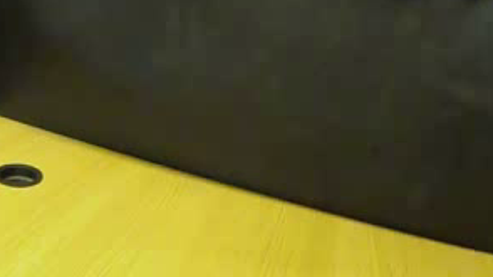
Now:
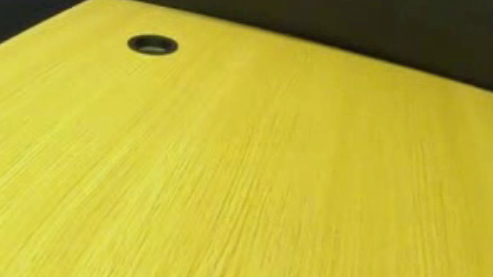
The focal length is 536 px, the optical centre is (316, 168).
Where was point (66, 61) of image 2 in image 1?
out of view
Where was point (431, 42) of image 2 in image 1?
[308, 171]
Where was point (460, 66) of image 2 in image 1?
[340, 195]
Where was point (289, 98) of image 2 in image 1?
[130, 234]
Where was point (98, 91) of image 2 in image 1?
out of view
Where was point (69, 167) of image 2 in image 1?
out of view
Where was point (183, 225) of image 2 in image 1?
out of view
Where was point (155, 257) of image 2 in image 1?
out of view
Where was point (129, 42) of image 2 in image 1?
out of view
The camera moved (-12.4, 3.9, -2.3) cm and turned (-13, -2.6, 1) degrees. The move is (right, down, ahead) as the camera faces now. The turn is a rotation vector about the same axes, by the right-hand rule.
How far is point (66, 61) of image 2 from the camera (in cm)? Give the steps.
Match in image 1: out of view, so can't triangulate
Depth ≈ 45.8 cm
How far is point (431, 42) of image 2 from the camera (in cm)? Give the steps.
Match in image 1: (308, 171)
Lens distortion: too large to triangulate
Depth ≈ 63.2 cm
